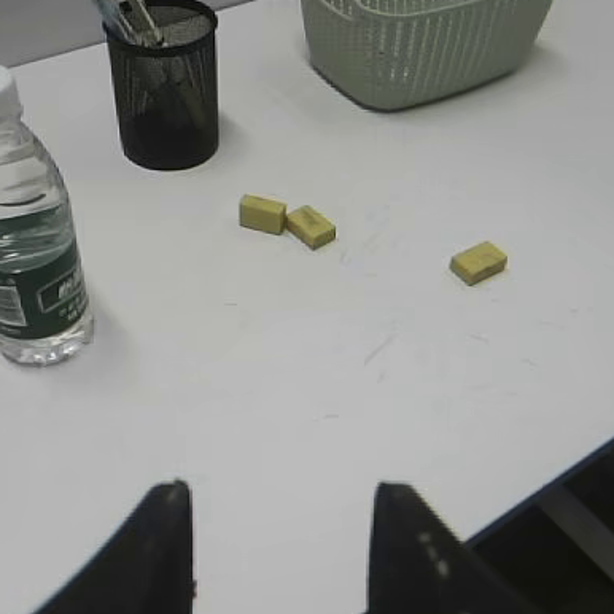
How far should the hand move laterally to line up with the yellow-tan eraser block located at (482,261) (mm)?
right by 140
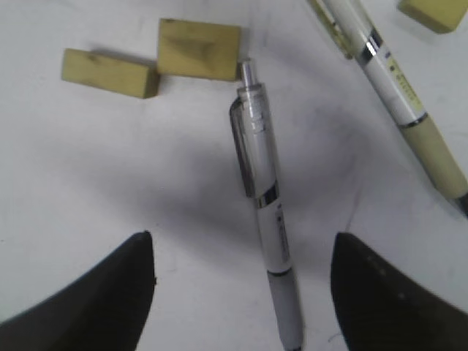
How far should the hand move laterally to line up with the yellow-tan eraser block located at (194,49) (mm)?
left by 18
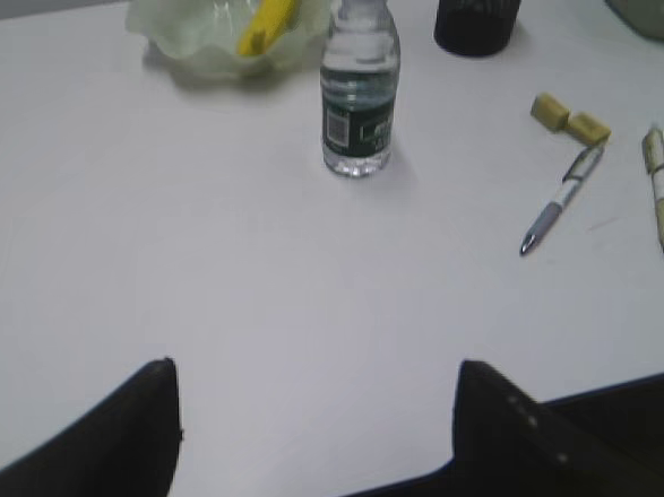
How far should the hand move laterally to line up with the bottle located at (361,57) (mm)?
right by 36
